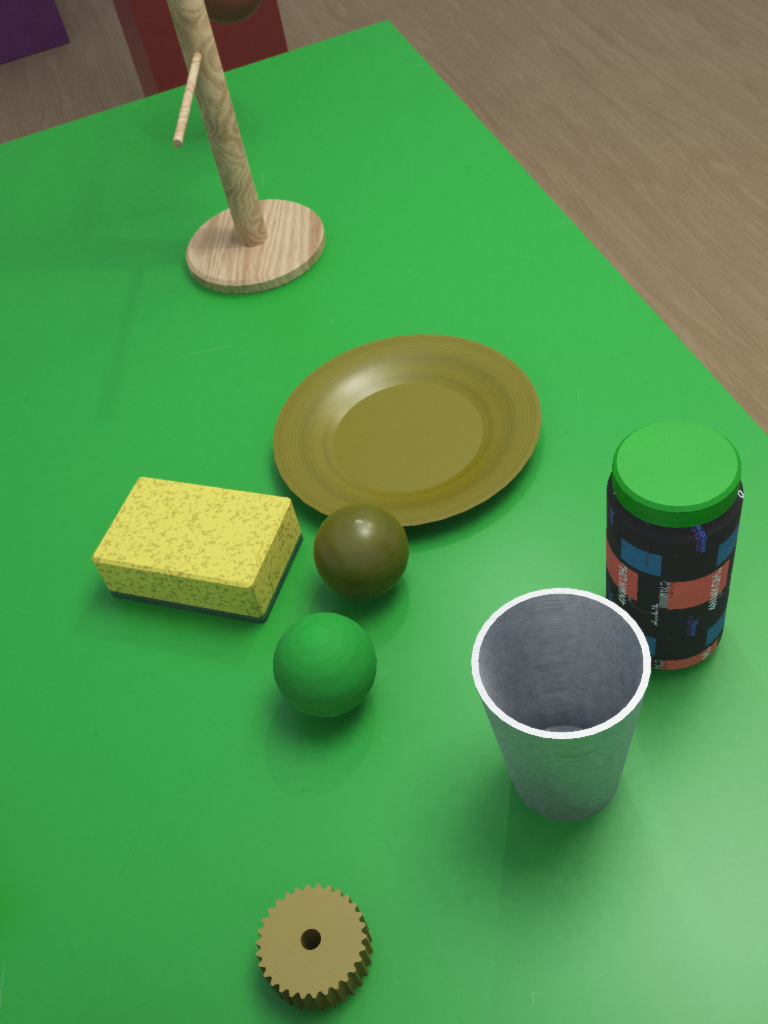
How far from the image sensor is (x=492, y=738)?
0.575 m

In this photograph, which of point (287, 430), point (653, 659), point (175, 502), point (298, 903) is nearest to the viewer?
point (298, 903)

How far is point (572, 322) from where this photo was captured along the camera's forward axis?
0.783 m

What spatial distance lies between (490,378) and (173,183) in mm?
424

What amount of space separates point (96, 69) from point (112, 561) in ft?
7.460

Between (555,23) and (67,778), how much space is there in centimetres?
223.2

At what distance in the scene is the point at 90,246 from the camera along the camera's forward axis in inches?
37.21

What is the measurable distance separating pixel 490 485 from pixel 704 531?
19.6 centimetres

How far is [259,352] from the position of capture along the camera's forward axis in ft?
2.674

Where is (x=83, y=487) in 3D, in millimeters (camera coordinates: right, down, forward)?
(-209, -17, 748)

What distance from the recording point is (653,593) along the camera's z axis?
532 millimetres

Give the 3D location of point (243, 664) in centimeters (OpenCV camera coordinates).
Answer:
(-8.2, 8.9, 63.1)

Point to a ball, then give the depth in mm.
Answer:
(361, 551), 608 mm

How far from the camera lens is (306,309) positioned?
841 mm

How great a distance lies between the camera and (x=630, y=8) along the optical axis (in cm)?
237.0

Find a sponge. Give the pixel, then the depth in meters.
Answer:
(200,549), 0.641 meters

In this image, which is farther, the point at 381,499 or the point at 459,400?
the point at 459,400

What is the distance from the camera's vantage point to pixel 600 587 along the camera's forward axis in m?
0.628

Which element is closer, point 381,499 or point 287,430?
point 381,499
